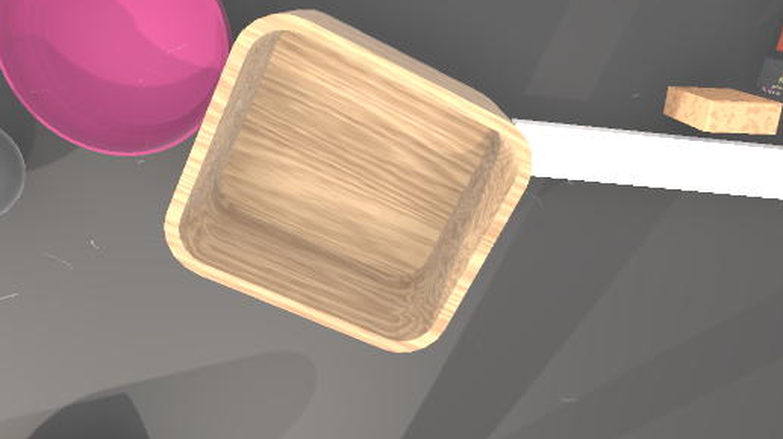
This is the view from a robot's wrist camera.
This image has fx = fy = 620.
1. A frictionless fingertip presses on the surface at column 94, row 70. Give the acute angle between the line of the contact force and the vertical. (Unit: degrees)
0°
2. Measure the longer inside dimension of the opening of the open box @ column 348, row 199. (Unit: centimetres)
12.6 centimetres
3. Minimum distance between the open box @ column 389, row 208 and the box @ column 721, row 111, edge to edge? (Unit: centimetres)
9.2 centimetres
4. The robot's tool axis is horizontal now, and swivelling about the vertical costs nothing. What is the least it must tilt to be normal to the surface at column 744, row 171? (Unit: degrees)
90°
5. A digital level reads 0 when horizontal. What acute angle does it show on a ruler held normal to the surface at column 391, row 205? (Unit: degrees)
90°
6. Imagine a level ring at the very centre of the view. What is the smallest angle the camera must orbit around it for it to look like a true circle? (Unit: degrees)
20°
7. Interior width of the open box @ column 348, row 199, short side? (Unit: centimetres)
11.2 centimetres
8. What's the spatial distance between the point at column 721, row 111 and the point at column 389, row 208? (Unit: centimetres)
17.9 centimetres
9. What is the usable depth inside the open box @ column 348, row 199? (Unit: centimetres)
7.4 centimetres
